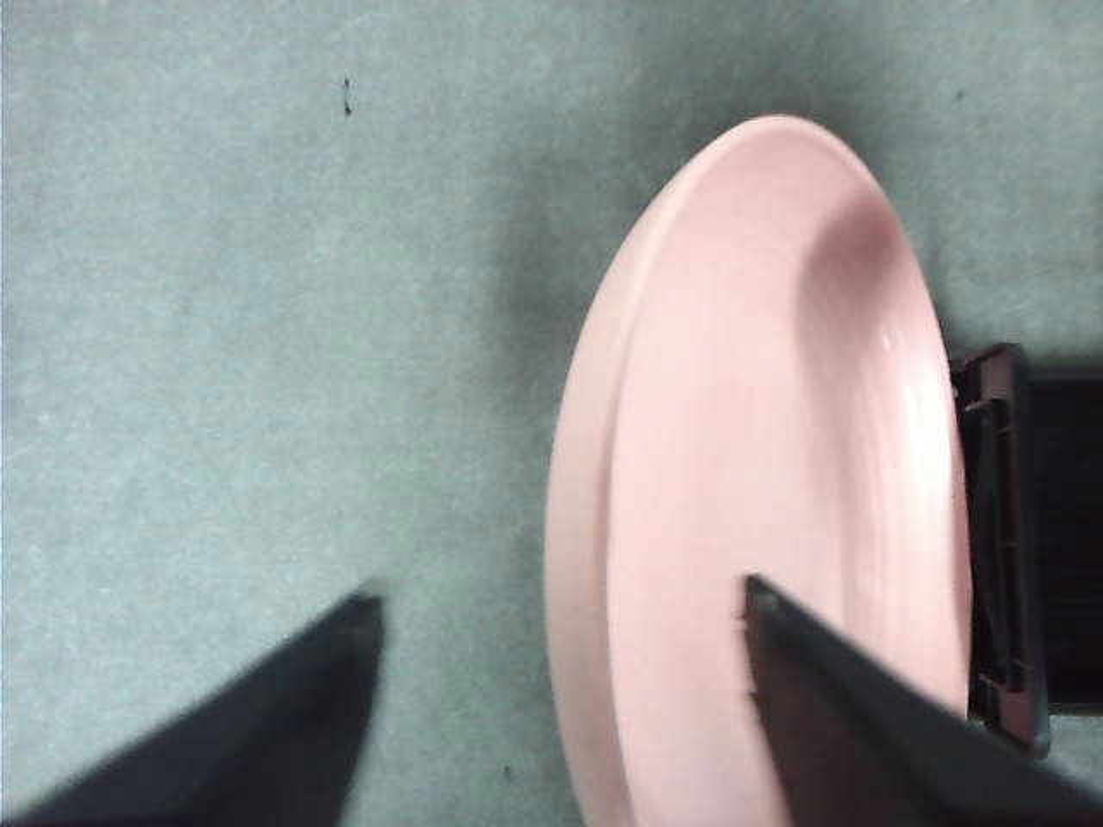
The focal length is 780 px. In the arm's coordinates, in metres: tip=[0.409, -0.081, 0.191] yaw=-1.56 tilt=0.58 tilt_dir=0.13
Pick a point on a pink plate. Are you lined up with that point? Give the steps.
Pink plate: at (755, 417)
Spot straight below the gripper: (570, 602)
Error right in the picture ~ 0.046 m
Error up in the picture ~ 0.049 m
Picture right, in the arm's axes = (cos(yaw), sin(yaw)) = (cos(-1.56), sin(-1.56)) = (0.011, -1.000)
Picture up, in the arm's axes = (-sin(yaw), cos(yaw)) = (1.000, 0.011)
Move = error right * picture right + error up * picture up = 0.046 * (0.011, -1.000) + 0.049 * (1.000, 0.011) = (0.050, -0.045) m
Goal = tip + move = (0.409, -0.081) + (0.050, -0.045) = (0.459, -0.126) m
Distance to move = sqrt(0.050**2 + (-0.045)**2) = 0.067 m
Lined up (within 0.02 m)? 0.067 >= 0.02, so no
